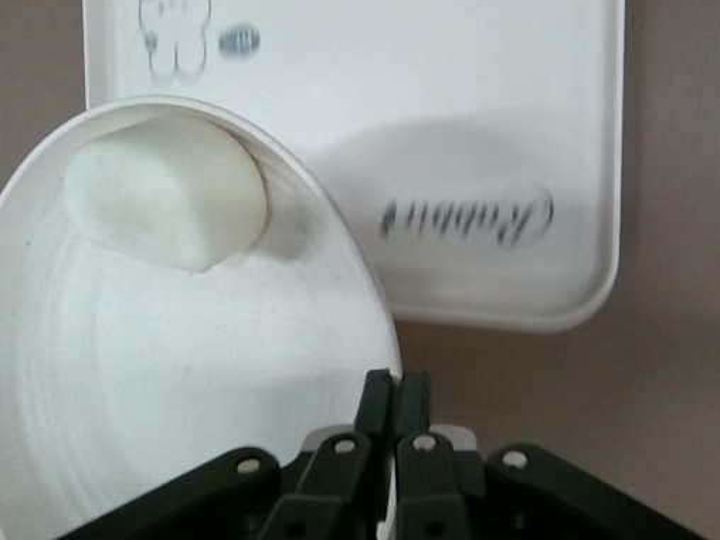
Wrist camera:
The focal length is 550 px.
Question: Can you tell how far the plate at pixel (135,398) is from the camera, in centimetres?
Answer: The plate at pixel (135,398) sits about 21.1 centimetres away.

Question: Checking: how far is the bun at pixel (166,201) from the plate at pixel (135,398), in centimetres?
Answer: roughly 10.2 centimetres

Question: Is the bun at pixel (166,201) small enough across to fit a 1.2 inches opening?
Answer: nope

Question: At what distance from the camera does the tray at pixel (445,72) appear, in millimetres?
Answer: 262 millimetres.

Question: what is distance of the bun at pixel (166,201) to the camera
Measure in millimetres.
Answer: The bun at pixel (166,201) sits about 156 millimetres away.

